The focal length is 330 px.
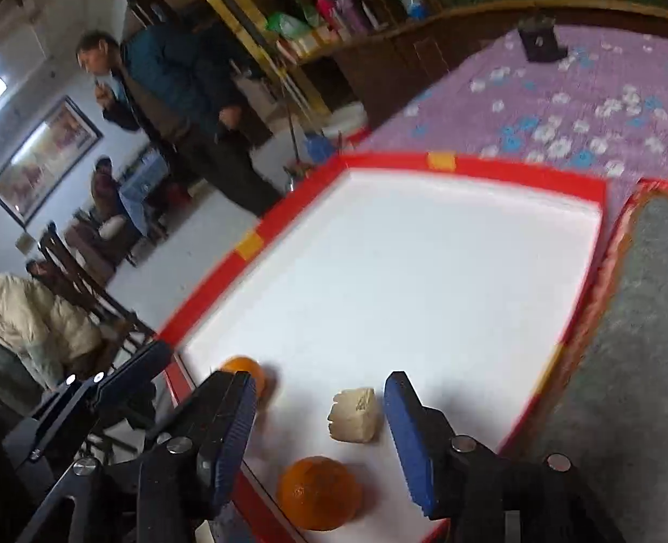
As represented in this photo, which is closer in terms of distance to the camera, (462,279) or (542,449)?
(542,449)

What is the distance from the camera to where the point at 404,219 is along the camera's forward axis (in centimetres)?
24.3

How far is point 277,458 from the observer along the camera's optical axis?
156mm

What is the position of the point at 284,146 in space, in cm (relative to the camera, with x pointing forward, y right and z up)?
(308.7, -47.4, 123.9)

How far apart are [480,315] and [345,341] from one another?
0.079 m

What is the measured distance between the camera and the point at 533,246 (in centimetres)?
17.0

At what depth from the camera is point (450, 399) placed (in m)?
0.139

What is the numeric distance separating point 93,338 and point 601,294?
1480 millimetres

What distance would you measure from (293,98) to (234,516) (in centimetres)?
217.2

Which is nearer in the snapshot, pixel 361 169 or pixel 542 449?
pixel 542 449

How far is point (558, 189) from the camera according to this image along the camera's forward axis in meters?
0.175

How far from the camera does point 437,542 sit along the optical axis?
8.7 centimetres

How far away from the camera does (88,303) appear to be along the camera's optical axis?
4.026 ft

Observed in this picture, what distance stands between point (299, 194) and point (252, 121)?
360.1 centimetres

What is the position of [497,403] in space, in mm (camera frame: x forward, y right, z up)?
(126, 73, -57)

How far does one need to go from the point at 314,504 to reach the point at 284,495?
0.014 m

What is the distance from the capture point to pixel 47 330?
0.867 m

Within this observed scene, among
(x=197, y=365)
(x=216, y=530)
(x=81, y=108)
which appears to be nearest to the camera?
(x=216, y=530)

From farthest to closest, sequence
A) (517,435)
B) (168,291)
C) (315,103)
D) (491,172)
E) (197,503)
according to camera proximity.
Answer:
1. (168,291)
2. (315,103)
3. (491,172)
4. (517,435)
5. (197,503)

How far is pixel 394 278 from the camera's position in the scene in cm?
20.8

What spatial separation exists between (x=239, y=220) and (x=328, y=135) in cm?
97.8

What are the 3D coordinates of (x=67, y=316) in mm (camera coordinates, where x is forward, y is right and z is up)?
(1003, -1054, -155)
